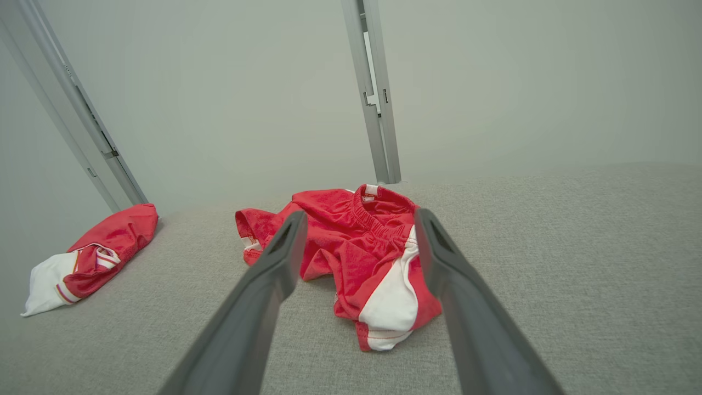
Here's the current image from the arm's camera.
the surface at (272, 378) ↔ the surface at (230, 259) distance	19.7 centimeters
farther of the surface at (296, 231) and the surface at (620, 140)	The surface at (620, 140)
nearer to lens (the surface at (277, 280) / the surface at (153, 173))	The surface at (277, 280)
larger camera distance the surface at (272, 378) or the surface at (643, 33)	The surface at (643, 33)
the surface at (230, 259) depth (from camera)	37.6 centimeters
